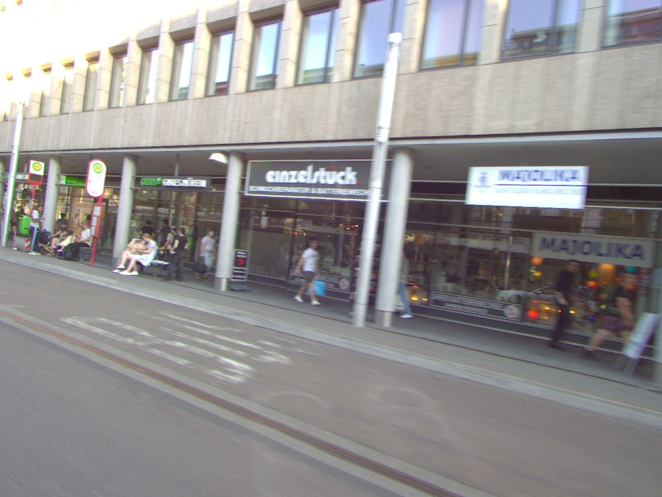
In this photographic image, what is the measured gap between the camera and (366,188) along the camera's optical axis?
9.54m

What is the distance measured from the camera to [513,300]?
10.7 meters

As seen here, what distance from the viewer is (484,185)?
815 cm

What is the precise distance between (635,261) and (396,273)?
563cm

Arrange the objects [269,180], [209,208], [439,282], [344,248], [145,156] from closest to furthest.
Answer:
[269,180] < [439,282] < [145,156] < [344,248] < [209,208]

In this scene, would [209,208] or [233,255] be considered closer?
[233,255]

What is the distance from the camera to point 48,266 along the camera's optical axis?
1228cm

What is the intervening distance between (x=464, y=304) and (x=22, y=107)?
20.5m

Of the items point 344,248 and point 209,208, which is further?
point 209,208

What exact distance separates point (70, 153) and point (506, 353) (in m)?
16.5

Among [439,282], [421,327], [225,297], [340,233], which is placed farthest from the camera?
[340,233]

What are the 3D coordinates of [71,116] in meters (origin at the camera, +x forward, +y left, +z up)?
(15.96, 9.81, 4.82)

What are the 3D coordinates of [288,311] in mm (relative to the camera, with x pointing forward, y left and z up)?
(9467, 989, -1404)

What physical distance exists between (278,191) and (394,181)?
3412mm

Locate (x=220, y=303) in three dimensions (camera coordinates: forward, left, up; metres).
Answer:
(9.00, 2.42, -1.17)

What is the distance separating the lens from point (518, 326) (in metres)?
10.4

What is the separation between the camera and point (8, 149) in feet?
61.1

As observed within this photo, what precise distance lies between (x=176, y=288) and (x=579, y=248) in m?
10.3

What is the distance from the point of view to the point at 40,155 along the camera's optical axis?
17279 millimetres

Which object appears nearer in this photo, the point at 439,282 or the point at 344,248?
the point at 439,282

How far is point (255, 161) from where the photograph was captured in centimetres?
1139

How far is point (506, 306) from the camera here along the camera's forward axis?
34.7 feet

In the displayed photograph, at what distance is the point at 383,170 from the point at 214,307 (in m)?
4.47
